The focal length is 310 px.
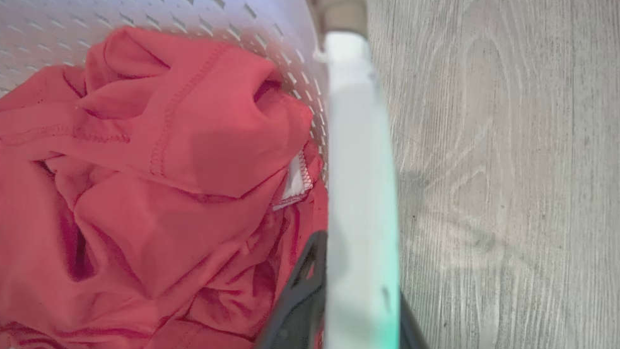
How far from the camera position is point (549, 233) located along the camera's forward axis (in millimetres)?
217

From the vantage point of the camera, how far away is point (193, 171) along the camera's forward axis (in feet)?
0.449

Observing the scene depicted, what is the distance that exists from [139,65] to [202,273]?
0.342ft

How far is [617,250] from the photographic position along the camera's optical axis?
8.07 inches

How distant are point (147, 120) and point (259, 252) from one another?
0.084 m

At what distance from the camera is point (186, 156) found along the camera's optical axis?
0.437ft

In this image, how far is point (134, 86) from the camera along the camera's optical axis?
14.4 centimetres

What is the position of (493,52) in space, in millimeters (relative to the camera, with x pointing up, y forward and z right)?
(103, 250, 153)

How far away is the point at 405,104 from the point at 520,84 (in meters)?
0.095

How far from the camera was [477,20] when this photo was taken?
0.845ft

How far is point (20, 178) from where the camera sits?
167 mm

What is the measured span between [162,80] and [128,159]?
0.037 metres

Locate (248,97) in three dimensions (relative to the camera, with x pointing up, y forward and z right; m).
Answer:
(0.030, 0.128, -0.024)

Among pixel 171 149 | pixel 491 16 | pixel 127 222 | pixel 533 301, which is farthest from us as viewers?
pixel 491 16

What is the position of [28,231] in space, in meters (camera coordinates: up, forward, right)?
(-0.029, 0.165, -0.143)

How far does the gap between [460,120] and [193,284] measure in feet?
0.735

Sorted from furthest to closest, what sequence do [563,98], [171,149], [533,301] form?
[563,98] → [533,301] → [171,149]

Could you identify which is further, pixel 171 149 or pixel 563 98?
pixel 563 98

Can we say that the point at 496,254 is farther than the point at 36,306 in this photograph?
Yes

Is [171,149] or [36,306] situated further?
[36,306]

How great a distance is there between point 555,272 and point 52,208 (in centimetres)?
32.1

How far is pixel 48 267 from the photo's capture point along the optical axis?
0.160 meters

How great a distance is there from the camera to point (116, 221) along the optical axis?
0.504 feet
